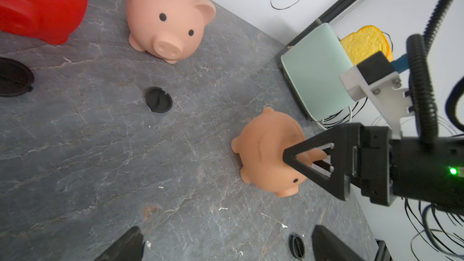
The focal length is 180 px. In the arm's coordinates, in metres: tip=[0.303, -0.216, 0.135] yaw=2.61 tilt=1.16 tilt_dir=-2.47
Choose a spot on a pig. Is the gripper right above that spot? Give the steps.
Pig: pixel (169, 13)
Where the gripper would land: (143, 239)
Gap right in the image ~ -0.048 m (measured in the arm's xy plane; from this camera angle, the point appears right of the landing spot)
Gap up in the image ~ 0.207 m
Image right, in the arm's axes = (cos(yaw), sin(yaw)) = (cos(2.61), sin(2.61)) = (-0.862, 0.507)
Image up, in the arm's axes = (-sin(yaw), cos(yaw)) = (-0.507, -0.862)
Move = gap right * image right + gap up * image up = -0.048 * (-0.862, 0.507) + 0.207 * (-0.507, -0.862) = (-0.064, -0.203) m
Goal = tip + move = (0.303, -0.216) + (-0.064, -0.203) = (0.239, -0.419) m
Length of the move = sqrt((-0.064)**2 + (-0.203)**2) = 0.213 m
Lined up (within 0.02 m)? 0.213 >= 0.02, so no
